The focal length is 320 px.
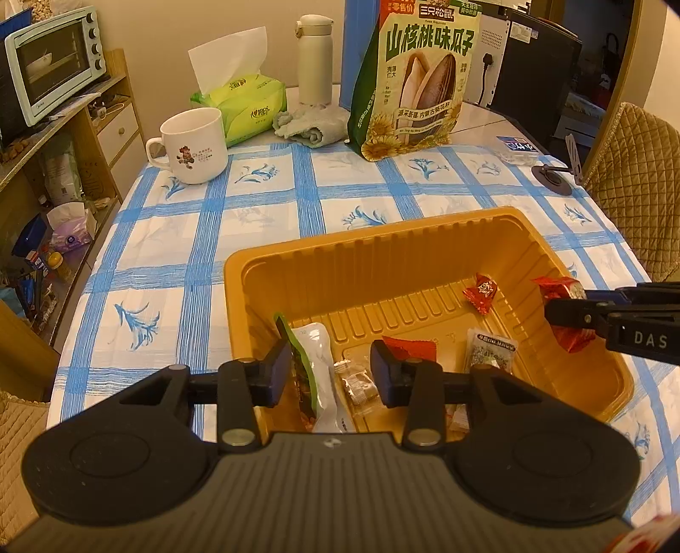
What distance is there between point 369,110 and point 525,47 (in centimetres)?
70.2

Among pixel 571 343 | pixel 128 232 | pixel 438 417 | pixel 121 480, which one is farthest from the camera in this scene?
pixel 128 232

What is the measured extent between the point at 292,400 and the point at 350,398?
4.4 centimetres

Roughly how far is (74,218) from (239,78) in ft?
2.209

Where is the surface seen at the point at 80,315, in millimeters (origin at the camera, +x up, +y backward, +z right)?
(-49, -252, -262)

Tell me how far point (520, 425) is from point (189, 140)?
1.308 ft

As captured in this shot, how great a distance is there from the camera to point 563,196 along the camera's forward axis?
0.424 meters

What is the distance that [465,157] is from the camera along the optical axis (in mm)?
464

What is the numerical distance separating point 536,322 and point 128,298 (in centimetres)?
39.7

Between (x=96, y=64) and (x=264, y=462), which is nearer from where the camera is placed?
(x=264, y=462)

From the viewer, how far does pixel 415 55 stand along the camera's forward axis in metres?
0.329

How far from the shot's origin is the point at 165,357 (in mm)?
235

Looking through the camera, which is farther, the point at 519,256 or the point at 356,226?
the point at 356,226

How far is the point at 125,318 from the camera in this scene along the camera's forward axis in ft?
0.838

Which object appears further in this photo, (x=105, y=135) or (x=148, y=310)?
(x=105, y=135)

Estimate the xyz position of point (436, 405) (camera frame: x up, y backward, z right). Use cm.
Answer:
(-3.4, -7.1, 2.6)

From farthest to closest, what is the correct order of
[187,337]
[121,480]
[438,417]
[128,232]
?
1. [128,232]
2. [187,337]
3. [438,417]
4. [121,480]

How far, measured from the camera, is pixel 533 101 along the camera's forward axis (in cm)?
73.8

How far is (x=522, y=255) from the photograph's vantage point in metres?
0.262

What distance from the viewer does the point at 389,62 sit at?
0.315 meters

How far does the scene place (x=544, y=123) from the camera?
2.590 ft

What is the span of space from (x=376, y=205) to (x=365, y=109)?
13.3 centimetres

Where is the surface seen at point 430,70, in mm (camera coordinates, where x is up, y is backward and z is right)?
(270, -357, 135)
